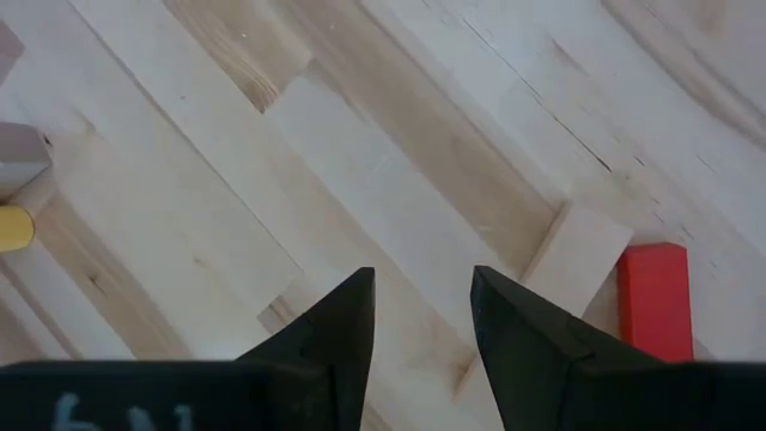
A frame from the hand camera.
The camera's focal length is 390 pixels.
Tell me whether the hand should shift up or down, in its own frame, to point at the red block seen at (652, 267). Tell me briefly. Shift down.
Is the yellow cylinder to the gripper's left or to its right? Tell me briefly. Should be left.
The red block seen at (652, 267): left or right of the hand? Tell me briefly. Pretty sure it's right.
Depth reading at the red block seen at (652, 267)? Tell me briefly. Estimated at 16.9 centimeters.
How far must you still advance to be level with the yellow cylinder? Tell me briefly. That'd be 13.8 centimeters.
